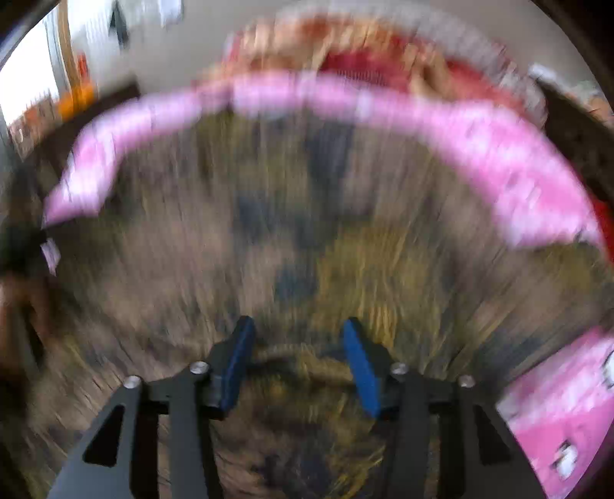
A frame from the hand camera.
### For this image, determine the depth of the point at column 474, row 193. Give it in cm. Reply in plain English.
The distance from the camera to the point at column 474, row 193 is 15.7cm.

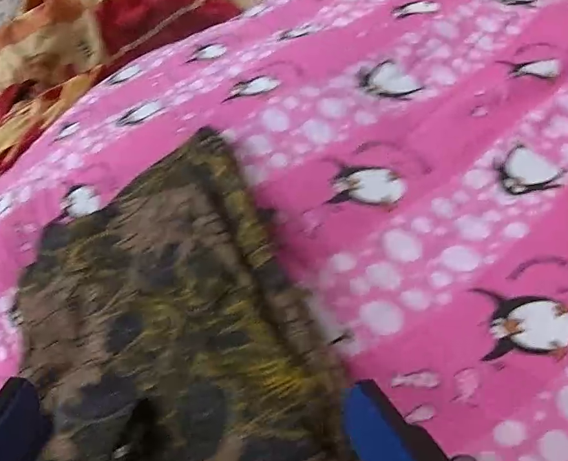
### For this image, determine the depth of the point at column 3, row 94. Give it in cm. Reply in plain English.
The distance from the camera to the point at column 3, row 94 is 55.4cm.

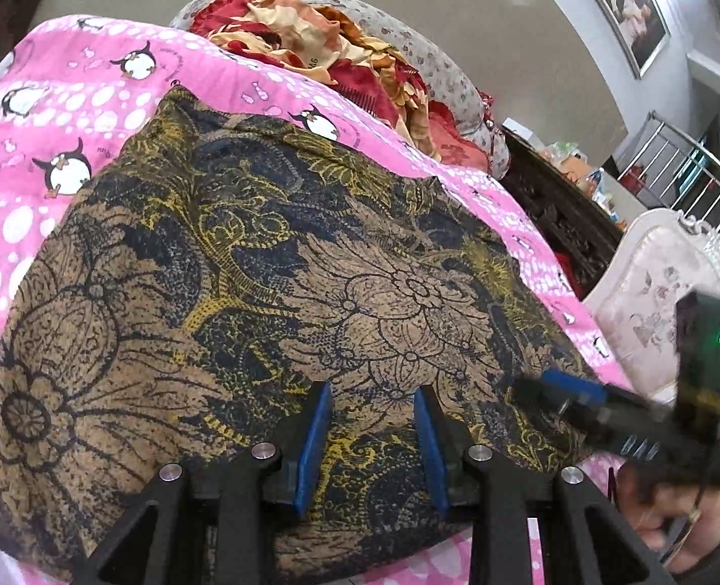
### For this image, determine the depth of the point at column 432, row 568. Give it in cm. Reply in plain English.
The distance from the camera to the point at column 432, row 568 is 8.6cm.

